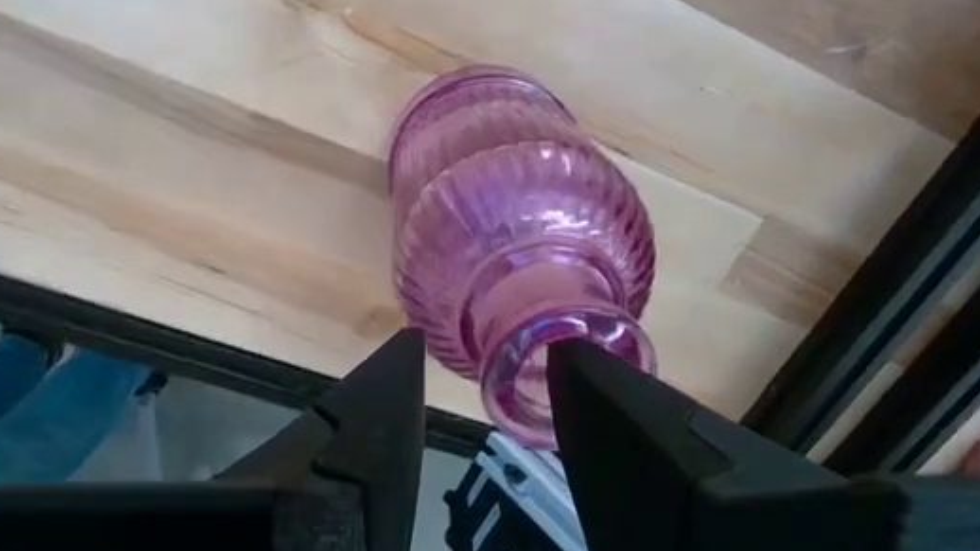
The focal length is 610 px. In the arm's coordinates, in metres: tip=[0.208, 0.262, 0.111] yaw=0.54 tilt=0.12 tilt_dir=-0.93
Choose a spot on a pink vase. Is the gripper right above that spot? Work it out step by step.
Pink vase: at (523, 247)
Going straight down, the gripper lands at: (498, 347)
Offset right in the image: about 0.007 m
Offset up in the image: about 0.009 m
Image right, in the arm's axes = (cos(yaw), sin(yaw)) = (cos(0.54), sin(0.54)) = (0.858, 0.514)
Image up, in the arm's axes = (-sin(yaw), cos(yaw)) = (-0.514, 0.858)
Move = offset right * image right + offset up * image up = 0.007 * (0.858, 0.514) + 0.009 * (-0.514, 0.858) = (0.001, 0.011) m
Target = tip + move = (0.208, 0.262) + (0.001, 0.011) = (0.209, 0.273) m
Length of the move = sqrt(0.001^2 + 0.011^2) = 0.011 m
Lined up (within 0.02 m)? 0.011 < 0.02, so yes
